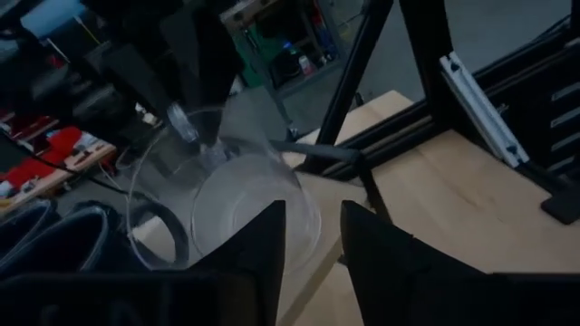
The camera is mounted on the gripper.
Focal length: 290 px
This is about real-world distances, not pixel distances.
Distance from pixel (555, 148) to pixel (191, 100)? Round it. They're about 54 centimetres apart.
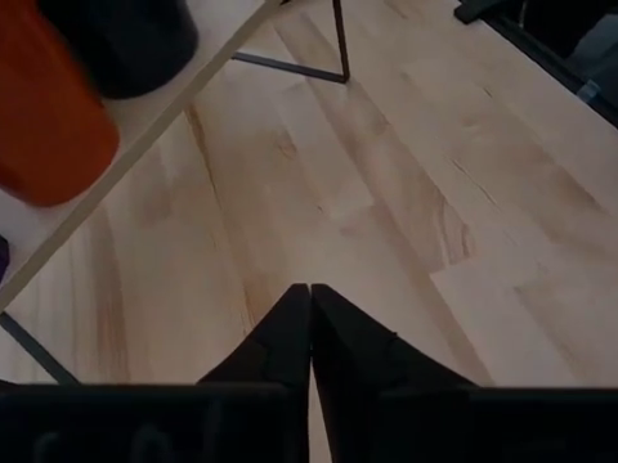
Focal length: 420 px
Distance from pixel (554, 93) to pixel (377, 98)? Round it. They're about 16 centimetres apart.
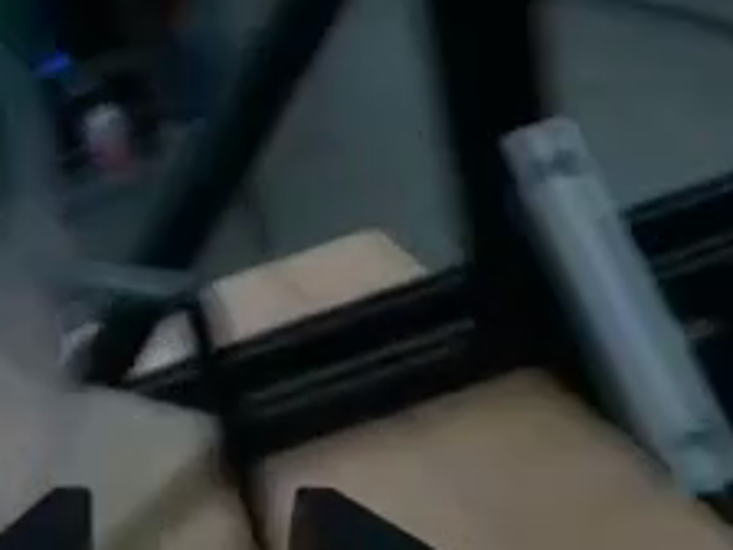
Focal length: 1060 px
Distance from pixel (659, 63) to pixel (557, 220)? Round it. They're about 287 centimetres apart.
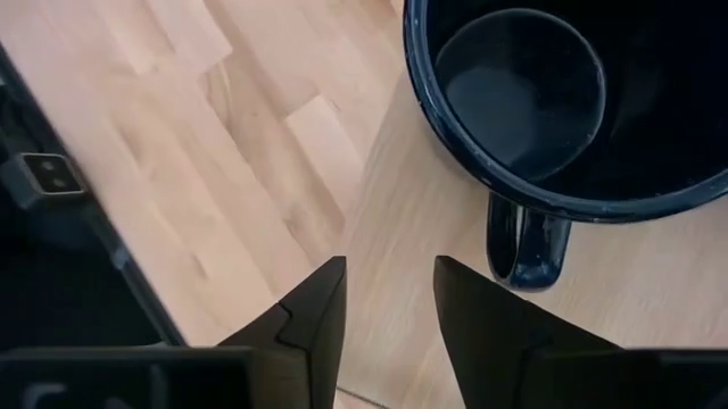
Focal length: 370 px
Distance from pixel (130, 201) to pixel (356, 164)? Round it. They're about 22 centimetres apart.
